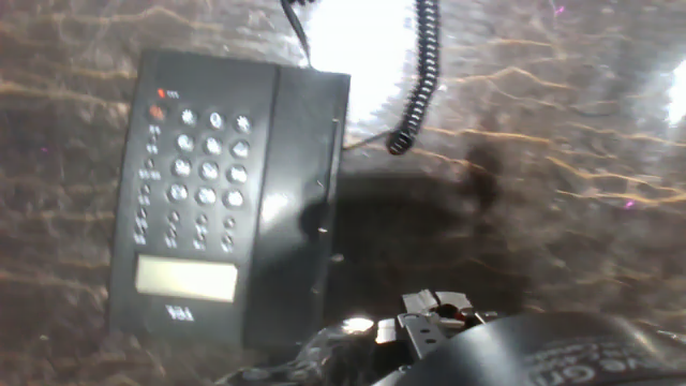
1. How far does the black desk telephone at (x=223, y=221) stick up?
0.050 m
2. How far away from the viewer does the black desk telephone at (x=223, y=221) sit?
0.328 m
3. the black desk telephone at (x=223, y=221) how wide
0.142 m
